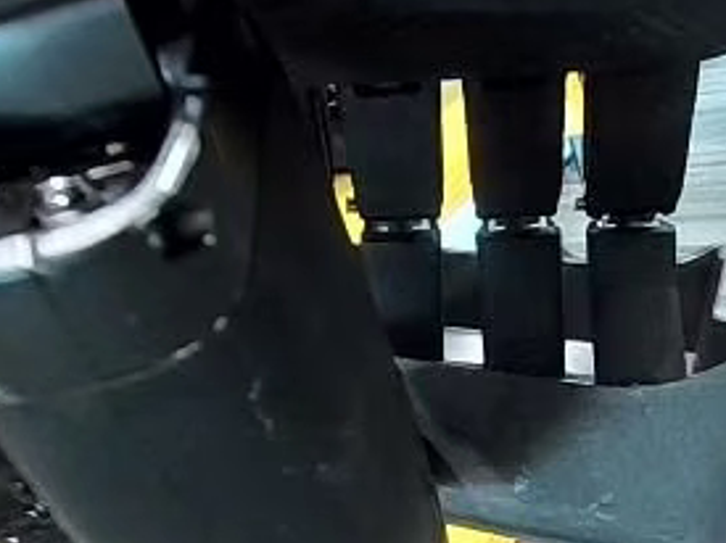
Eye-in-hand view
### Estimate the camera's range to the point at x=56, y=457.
About 59 millimetres.

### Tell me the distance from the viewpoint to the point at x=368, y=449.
About 66 millimetres.

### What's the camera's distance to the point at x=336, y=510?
About 65 millimetres.

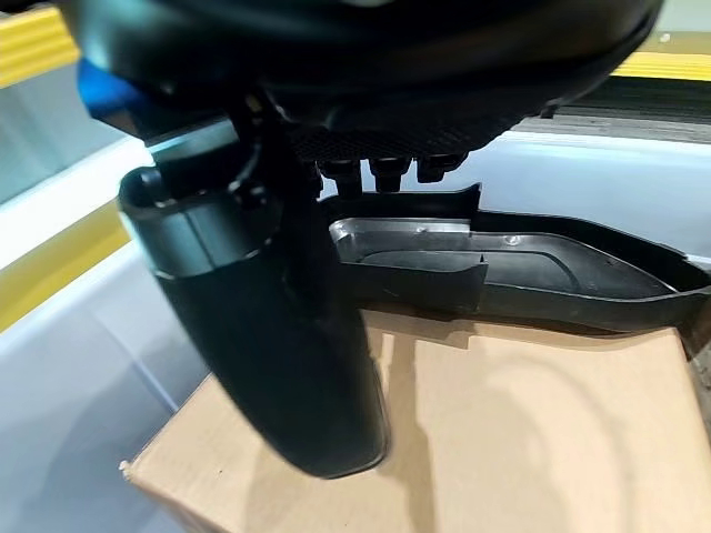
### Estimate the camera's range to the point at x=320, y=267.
About 62 millimetres.

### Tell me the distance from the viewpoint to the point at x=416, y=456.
About 154 millimetres.

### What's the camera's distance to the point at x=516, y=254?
About 252 millimetres.

